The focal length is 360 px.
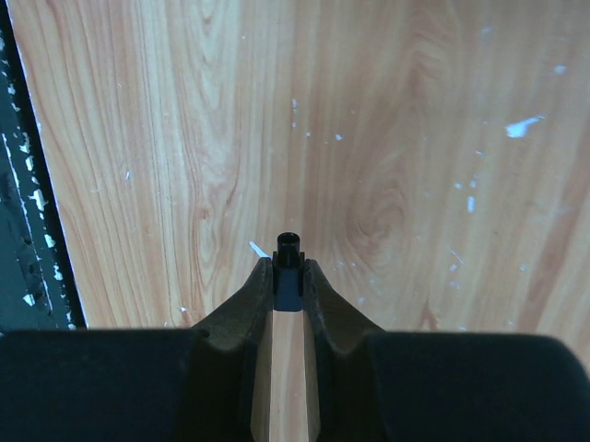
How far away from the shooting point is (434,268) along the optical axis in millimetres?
200

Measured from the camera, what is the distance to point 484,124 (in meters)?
0.168

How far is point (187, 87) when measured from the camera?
0.158 m

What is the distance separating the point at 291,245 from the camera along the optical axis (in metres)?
0.137

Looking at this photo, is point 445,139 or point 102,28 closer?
point 102,28

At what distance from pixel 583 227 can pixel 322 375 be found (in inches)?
7.92

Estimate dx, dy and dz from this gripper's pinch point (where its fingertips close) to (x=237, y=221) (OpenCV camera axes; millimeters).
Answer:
(-22, -18, 36)

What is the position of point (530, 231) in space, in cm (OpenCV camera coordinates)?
(12.9, 0.7, 19.2)

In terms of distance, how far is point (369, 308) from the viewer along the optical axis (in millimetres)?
210

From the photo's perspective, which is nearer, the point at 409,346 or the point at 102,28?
the point at 409,346

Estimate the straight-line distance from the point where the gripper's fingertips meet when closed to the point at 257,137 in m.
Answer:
0.061

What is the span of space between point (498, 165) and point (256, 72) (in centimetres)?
12.5

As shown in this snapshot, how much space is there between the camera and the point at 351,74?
15.8cm

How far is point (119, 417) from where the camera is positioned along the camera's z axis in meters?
0.029

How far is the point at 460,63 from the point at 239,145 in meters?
0.106

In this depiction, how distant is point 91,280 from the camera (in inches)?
7.75

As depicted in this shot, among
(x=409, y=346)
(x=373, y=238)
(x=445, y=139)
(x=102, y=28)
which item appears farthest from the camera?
(x=373, y=238)

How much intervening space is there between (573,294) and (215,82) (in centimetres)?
23.2

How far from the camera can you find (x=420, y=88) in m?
0.161

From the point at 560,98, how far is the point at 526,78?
0.066 ft

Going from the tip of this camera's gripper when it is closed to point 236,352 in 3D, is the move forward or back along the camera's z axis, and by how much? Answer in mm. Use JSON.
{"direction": "back", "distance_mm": 106}

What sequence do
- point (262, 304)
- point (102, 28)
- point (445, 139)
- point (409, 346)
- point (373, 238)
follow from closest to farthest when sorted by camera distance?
point (409, 346)
point (262, 304)
point (102, 28)
point (445, 139)
point (373, 238)

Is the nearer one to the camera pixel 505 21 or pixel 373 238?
pixel 505 21

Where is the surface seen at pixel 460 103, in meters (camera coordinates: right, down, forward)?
(0.077, -0.053, 0.164)

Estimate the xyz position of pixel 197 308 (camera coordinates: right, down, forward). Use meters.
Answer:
(-0.055, 0.052, 0.206)

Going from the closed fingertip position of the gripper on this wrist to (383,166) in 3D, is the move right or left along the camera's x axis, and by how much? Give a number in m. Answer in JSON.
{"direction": "right", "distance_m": 0.051}

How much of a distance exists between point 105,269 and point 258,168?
10.2 centimetres
